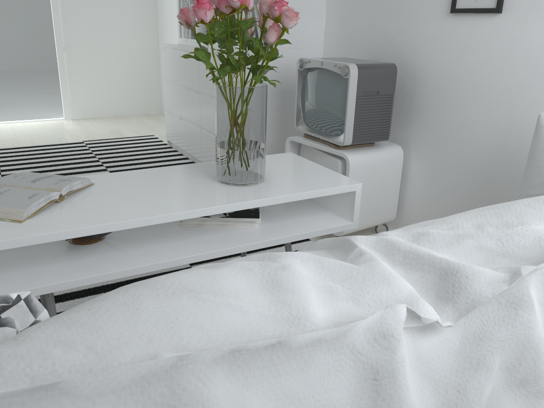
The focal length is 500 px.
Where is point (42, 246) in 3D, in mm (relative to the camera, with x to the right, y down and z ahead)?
(-666, 124, 1432)

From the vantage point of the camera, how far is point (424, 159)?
2295 mm

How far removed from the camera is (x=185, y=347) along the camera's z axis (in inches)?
8.2

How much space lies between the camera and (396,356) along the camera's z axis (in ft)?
0.89

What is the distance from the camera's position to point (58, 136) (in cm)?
441

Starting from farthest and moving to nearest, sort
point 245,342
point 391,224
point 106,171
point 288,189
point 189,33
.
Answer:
point 189,33 > point 106,171 > point 391,224 > point 288,189 > point 245,342

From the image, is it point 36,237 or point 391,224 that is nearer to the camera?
point 36,237

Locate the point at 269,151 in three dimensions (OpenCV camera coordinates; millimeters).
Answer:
(-13, -304, 2880)

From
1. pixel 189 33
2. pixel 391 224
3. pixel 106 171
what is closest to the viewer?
pixel 391 224

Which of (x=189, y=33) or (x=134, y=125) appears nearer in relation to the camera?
(x=189, y=33)

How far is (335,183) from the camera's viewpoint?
163 cm

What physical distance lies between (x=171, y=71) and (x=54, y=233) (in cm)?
288

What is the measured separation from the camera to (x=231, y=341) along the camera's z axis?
22 centimetres

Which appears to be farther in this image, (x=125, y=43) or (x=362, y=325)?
(x=125, y=43)

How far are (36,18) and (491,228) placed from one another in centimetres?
1094

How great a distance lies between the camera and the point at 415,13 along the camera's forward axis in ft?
7.27

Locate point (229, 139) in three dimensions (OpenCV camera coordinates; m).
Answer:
(-0.13, -0.20, 1.52)

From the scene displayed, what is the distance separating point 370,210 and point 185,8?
128 cm

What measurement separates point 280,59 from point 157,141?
75.9 inches

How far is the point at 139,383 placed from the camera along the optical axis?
19 centimetres

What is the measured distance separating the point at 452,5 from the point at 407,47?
30 centimetres

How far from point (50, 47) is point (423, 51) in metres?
9.49

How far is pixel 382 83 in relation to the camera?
2156 mm
